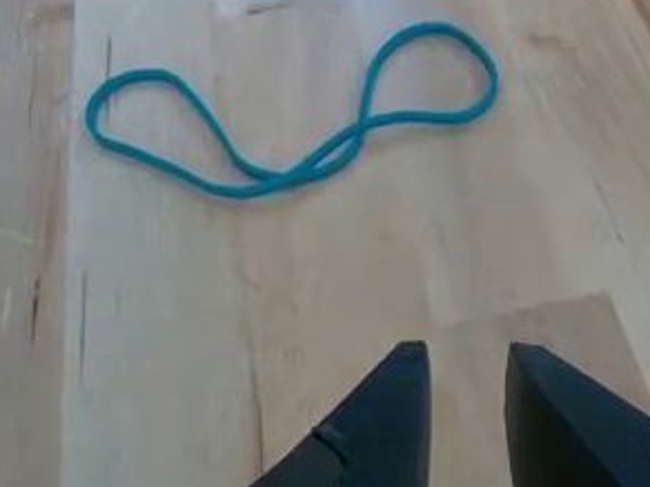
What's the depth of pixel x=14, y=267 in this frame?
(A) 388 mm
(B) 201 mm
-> B
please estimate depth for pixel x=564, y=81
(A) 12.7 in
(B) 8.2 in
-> B
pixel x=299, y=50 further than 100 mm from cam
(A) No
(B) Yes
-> B
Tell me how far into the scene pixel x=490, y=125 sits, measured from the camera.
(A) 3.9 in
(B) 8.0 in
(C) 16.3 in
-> B
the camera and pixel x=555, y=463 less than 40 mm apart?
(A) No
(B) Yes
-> A
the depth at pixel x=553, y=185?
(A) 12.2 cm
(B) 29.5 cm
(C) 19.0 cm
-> C
